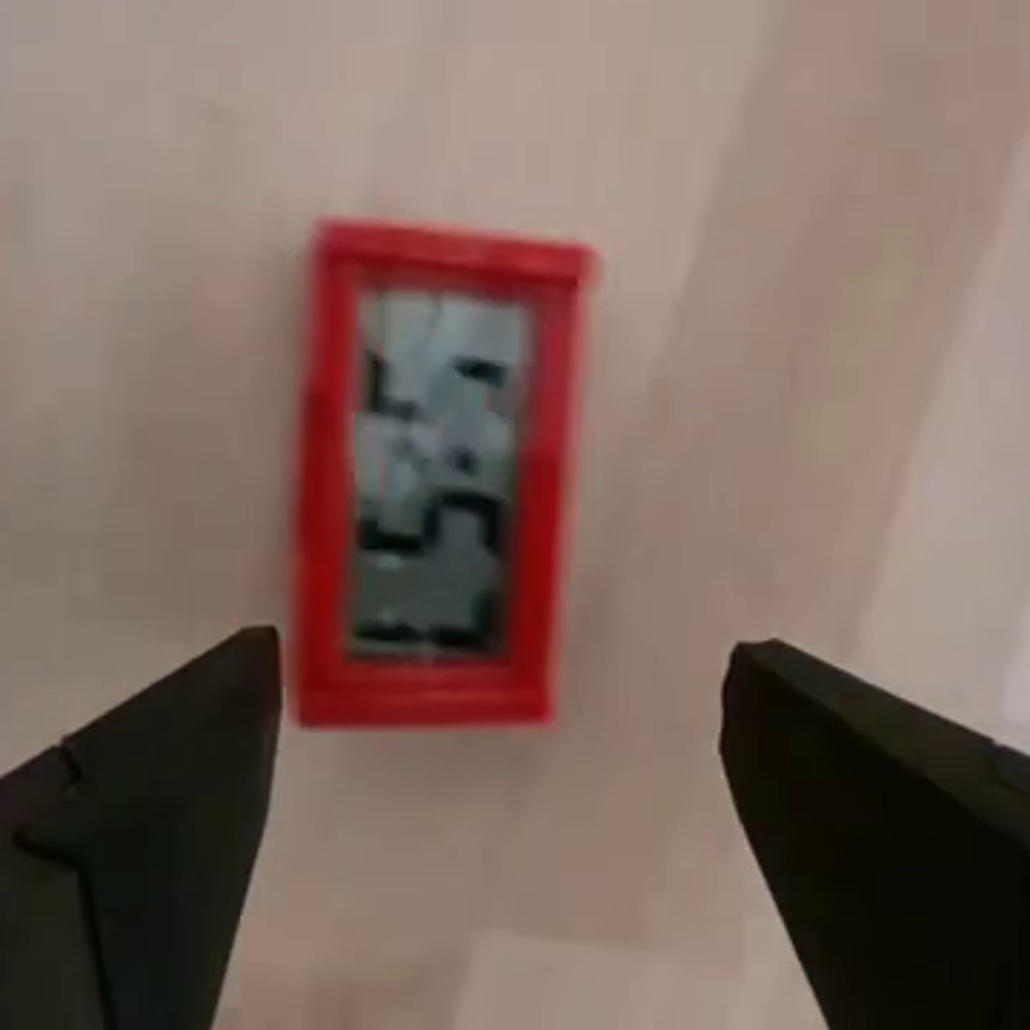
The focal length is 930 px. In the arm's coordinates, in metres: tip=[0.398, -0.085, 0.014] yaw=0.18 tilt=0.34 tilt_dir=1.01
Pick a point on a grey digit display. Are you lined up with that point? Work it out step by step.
Grey digit display: pixel (439, 476)
Where the gripper would land: (469, 633)
Gap right in the picture ≈ -0.004 m
Gap up in the picture ≈ 0.021 m
Picture right, in the arm's axes = (cos(yaw), sin(yaw)) = (cos(0.18), sin(0.18)) = (0.984, 0.179)
Picture up, in the arm's axes = (-sin(yaw), cos(yaw)) = (-0.179, 0.984)
Move = gap right × picture right + gap up × picture up = -0.004 × (0.984, 0.179) + 0.021 × (-0.179, 0.984) = (-0.008, 0.020) m
New position = tip + move = (0.398, -0.085) + (-0.008, 0.020) = (0.390, -0.065) m
Distance to move = √((-0.008)² + 0.020²) = 0.022 m
Lined up (within 0.02 m)? 0.022 ≥ 0.02, so no
